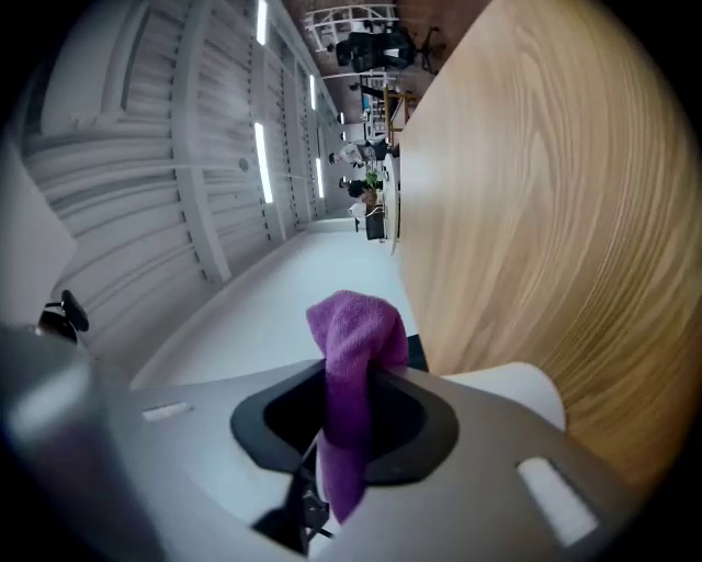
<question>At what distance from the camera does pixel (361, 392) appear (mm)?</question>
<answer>I'd say 83 mm.</answer>
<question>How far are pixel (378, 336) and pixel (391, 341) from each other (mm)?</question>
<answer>Best guess: 14 mm.</answer>
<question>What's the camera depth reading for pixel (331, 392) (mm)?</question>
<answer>That's 83 mm.</answer>
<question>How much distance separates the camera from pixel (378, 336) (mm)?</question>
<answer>About 94 mm from the camera.</answer>
